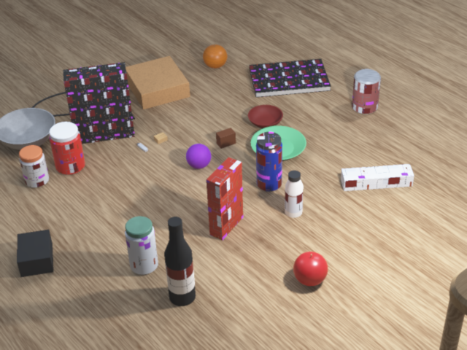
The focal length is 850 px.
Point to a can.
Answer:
(365, 91)

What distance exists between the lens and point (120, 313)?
1.87m

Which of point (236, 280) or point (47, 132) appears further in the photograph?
point (47, 132)

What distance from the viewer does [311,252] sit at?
6.228ft

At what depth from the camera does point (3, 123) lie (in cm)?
235.6

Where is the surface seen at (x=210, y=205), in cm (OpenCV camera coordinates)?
(-5.4, 7.1, 198.0)

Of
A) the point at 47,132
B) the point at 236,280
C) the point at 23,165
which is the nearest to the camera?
the point at 236,280

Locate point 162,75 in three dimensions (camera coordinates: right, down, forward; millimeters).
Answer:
(-210, -294, 2495)

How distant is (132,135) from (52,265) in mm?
527

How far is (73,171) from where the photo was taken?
222.8cm

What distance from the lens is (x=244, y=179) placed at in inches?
86.73

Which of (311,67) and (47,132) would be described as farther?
(311,67)

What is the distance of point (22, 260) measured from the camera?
1931mm

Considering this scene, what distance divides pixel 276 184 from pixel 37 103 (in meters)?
0.80

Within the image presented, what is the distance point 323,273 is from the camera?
73.94 inches

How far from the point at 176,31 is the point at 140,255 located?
1.09m

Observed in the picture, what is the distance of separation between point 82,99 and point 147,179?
0.28 meters

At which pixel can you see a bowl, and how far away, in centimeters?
[25, 127], 238.8 centimeters

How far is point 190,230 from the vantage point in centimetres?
206.3
